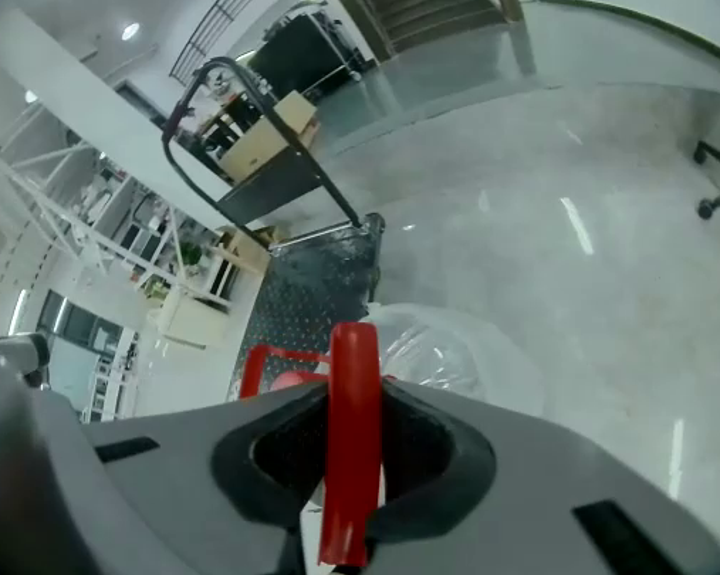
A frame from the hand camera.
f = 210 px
Compared with the red bar at (351, 435), is the surface at (365, 269) farther from the camera? Write 1 for yes and 0 for no. -> 1
Distance from camera to the surface at (338, 87): does it exceed 360 cm? Write 1 for yes and 0 for no. -> 0
Using depth, how far is the surface at (408, 105) from the red bar at (351, 435)? -> 116.9 cm.
From this vantage point, how far off is the surface at (252, 203)? -> 67.9 cm.
What's the depth of the surface at (519, 217) in this frame? -> 62.1 cm.
Estimate the distance from the camera to the surface at (318, 102). -> 173.1 cm.
